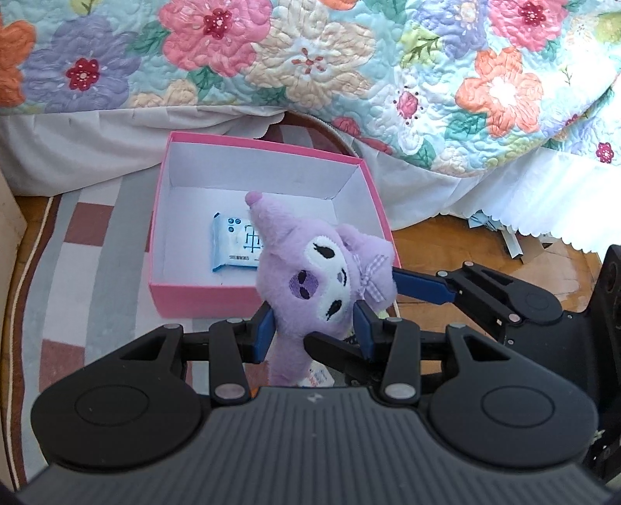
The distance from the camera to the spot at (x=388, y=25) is 27 centimeters.
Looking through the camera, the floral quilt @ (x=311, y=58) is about 30 centimeters away.
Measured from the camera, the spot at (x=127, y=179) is 38 centimeters away.
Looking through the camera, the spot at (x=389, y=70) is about 32 centimeters away.
